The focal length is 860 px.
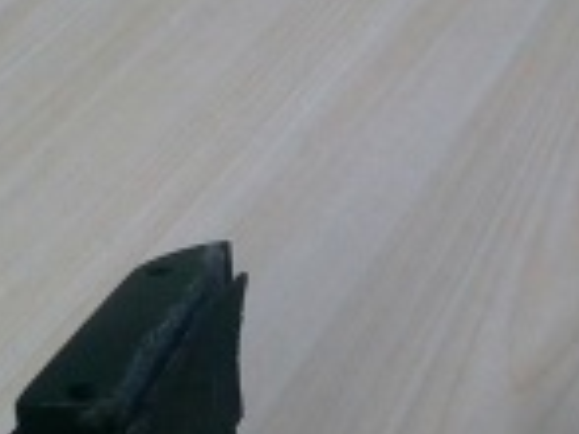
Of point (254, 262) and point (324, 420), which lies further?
point (254, 262)

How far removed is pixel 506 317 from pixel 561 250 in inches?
0.83

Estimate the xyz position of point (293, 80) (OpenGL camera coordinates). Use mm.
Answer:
(2, 33, -211)

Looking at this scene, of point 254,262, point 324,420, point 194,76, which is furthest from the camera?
point 194,76

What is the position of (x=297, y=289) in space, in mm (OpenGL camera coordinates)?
(2, -15, -175)

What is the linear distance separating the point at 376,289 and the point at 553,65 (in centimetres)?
8.0

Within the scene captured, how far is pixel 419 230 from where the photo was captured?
0.596 feet

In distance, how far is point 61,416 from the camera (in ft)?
0.228

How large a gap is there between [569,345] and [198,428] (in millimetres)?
99

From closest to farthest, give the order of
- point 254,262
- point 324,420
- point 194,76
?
point 324,420 < point 254,262 < point 194,76

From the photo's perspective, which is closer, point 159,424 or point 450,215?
point 159,424

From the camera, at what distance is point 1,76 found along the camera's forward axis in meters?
0.218

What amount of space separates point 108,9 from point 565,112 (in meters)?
0.119

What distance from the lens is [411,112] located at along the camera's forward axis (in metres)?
0.202

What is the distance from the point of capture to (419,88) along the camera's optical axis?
8.13 inches

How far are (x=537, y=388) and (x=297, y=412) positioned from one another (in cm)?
4.6

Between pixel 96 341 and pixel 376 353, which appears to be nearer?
pixel 96 341

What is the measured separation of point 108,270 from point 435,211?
69mm

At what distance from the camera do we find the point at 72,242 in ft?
0.613

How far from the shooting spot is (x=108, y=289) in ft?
0.588

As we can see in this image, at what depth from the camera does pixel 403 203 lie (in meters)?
0.186

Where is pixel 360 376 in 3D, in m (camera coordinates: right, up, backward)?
(0.014, -0.030, -0.162)

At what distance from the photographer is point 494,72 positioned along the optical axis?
0.682 ft
